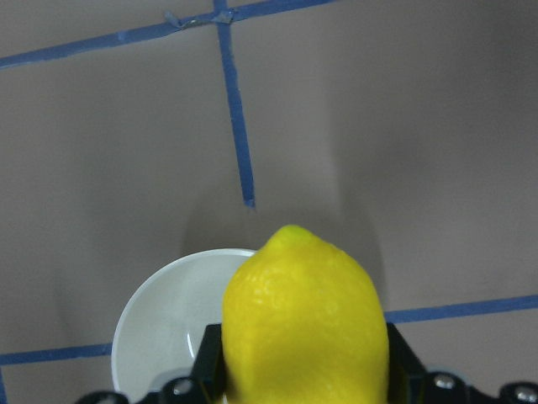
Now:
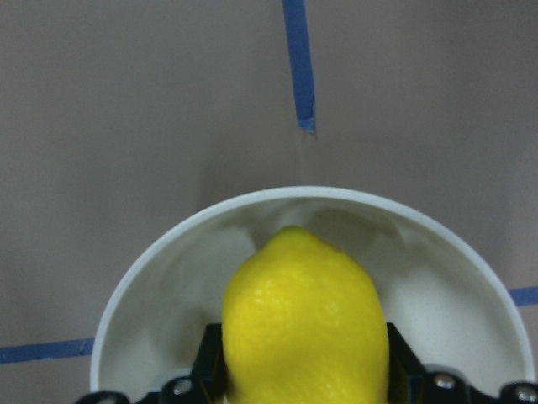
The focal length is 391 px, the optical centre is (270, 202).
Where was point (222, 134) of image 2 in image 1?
[197, 208]
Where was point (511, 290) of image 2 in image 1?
[389, 313]
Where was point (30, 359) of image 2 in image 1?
[68, 358]
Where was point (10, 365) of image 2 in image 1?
[54, 362]
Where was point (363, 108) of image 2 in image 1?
[285, 193]
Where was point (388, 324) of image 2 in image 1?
on the gripper
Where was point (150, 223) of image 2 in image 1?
[151, 265]
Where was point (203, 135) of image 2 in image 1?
[185, 209]
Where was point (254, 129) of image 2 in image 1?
[217, 205]
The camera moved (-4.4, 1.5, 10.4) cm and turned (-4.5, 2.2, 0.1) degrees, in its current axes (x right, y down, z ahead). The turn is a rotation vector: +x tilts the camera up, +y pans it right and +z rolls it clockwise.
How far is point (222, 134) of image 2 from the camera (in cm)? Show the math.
In image 1: (197, 208)
Lens distortion: small
Corrected for the turn = (197, 208) rotated by (4.5, -2.2, -0.1) degrees = (181, 177)
Disparity in y = 177 − 134 = 43 px
Pixels from centre = 177 − 202 = -25 px
Depth = (focal length × move down − pixels from centre × move ahead) / disparity = (391 × 1.5 − (-25) × 10.4) / 43 = (586.5 − (-260)) / 43 = 846.5 / 43 = 19.7 cm
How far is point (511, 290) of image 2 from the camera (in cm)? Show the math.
In image 1: (389, 313)
Lens distortion: small
Corrected for the turn = (389, 313) rotated by (4.5, -2.2, -0.1) degrees = (371, 279)
Disparity in x = 371 − 511 = -140 px
Pixels from centre = 371 − 270 = 101 px
Depth = (focal length × move right − pixels from centre × move ahead) / disparity = (391 × (-4.4) − 101 × 10.4) / (-140) = (-1720.4 − 1050.4) / (-140) = -2770.8 / (-140) = 19.8 cm
